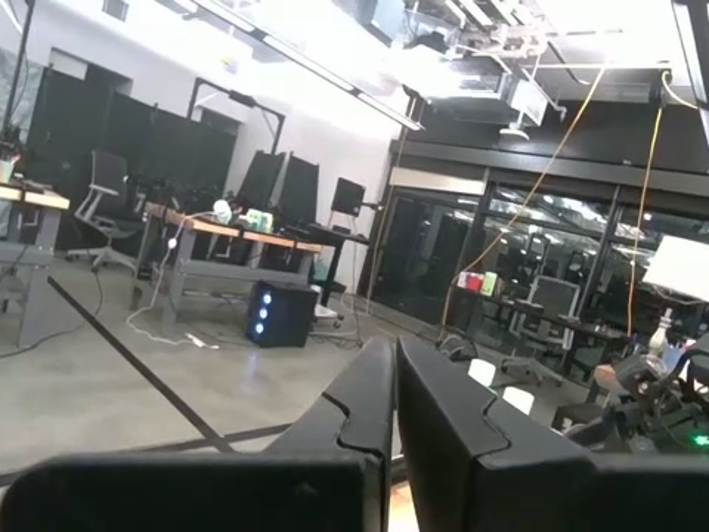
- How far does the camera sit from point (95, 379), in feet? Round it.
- Maybe 8 ft.
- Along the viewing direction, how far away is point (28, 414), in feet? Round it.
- About 7 ft.
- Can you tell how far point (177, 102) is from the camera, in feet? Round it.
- 15 ft from the camera.
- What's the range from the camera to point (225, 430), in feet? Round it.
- 8 ft.
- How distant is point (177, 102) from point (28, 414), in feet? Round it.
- Around 11 ft.
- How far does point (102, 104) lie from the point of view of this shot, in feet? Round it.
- It's roughly 13 ft from the lens.
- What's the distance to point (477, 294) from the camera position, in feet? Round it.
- Roughly 14 ft from the viewpoint.
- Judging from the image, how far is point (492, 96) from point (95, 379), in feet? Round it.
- Roughly 12 ft in a straight line.
